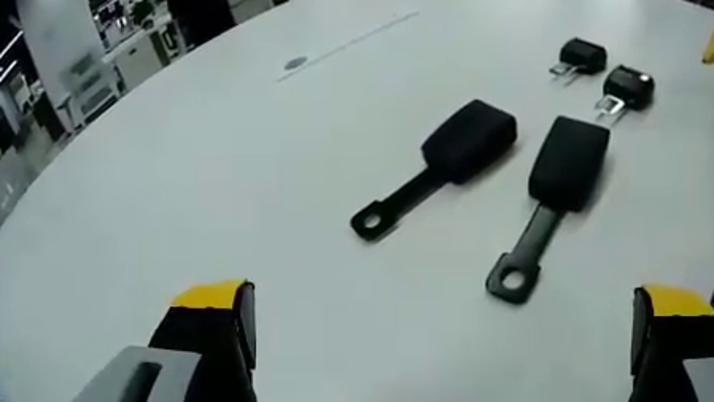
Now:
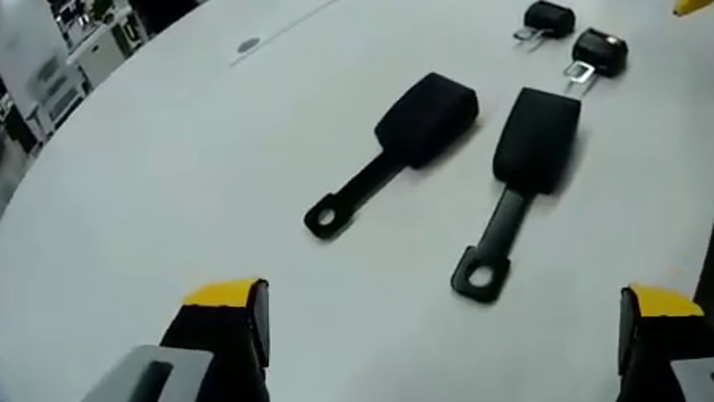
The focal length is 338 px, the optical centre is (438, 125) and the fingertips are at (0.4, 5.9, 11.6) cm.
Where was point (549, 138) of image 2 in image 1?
[580, 161]
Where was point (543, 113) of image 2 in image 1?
[575, 139]
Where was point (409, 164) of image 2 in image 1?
[451, 180]
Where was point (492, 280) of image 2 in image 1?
[523, 284]
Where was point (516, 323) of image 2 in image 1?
[543, 325]
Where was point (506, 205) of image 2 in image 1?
[539, 220]
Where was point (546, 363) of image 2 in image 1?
[569, 363]
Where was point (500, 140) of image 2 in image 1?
[535, 162]
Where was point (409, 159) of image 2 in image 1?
[451, 175]
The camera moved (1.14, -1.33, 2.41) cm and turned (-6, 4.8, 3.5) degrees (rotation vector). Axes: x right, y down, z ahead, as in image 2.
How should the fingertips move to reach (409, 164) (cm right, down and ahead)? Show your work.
Match in image 1: (451, 180)
Lens distortion: small
Without the rotation = (451, 180) rotated by (6, -4.8, -3.5) degrees = (425, 144)
Shift in y = 144 - 164 = -20 px
Pixels from centre = 144 - 125 = 19 px
Depth = (focal length * move down - pixels from centre * move ahead) / shift = (338 * (-1.33) - 19 * 2.41) / (-20) = (-449.54 - 45.79) / (-20) = -495.33 / (-20) = 24.8 cm
Right of the camera = (x - centre x) * depth / focal length = (409 - 438) * 24.8 / 338 = -2.1 cm
Down from the camera = (y - centre y) * depth / focal length = (164 - 125) * 24.8 / 338 = 2.9 cm
Offset = (right, down, depth) - fingertips = (-2.1, 2.9, 24.8) - (0.4, 5.9, 11.6) = (-2.5, -3.0, 13.2) cm
Between the fingers? no
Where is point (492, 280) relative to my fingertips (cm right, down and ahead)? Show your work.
Match in image 1: (523, 284)
Lens distortion: too large to triangulate
Estimated depth ~ 18.3 cm
Right of the camera ~ 3.1 cm
Down from the camera ~ 9.2 cm
Offset = (right, down, depth) - fingertips = (3.1, 9.2, 18.3) - (0.4, 5.9, 11.6) = (2.7, 3.3, 6.7) cm
Between the fingers? no
